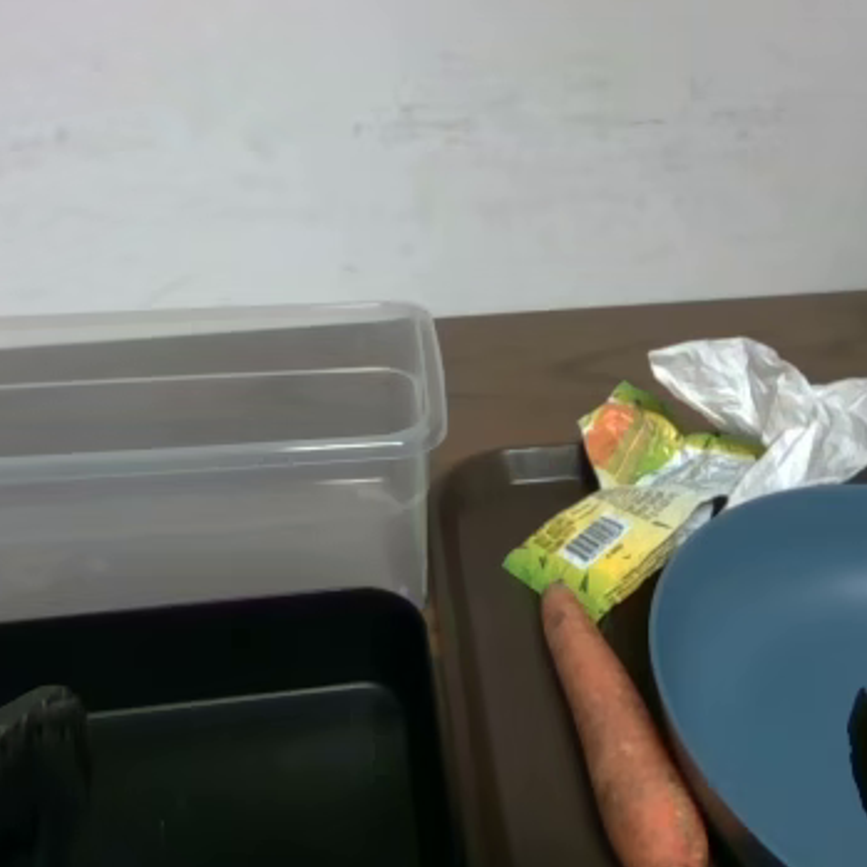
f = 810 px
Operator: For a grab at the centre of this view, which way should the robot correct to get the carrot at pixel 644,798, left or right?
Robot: Right
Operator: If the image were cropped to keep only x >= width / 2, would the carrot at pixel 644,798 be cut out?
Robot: No
